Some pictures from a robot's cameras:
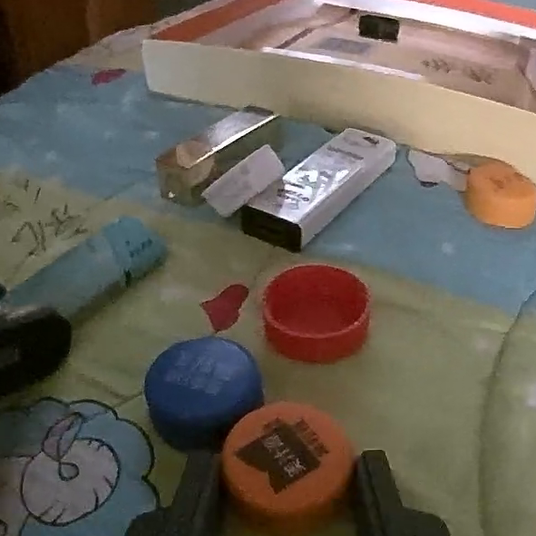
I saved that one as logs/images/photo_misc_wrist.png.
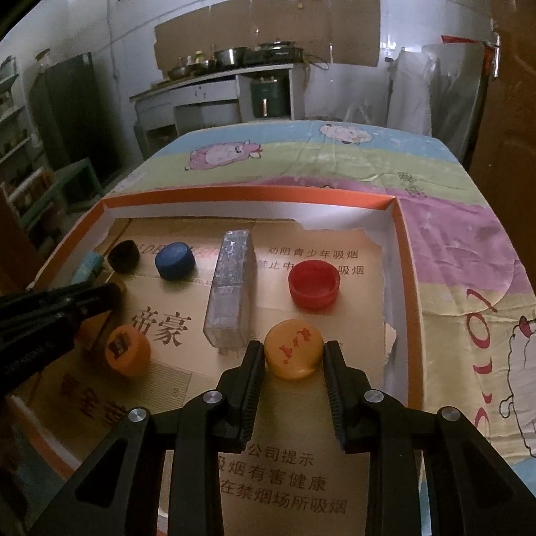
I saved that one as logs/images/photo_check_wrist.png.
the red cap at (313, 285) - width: 2.9cm.
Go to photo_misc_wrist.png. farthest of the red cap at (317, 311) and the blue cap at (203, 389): The red cap.
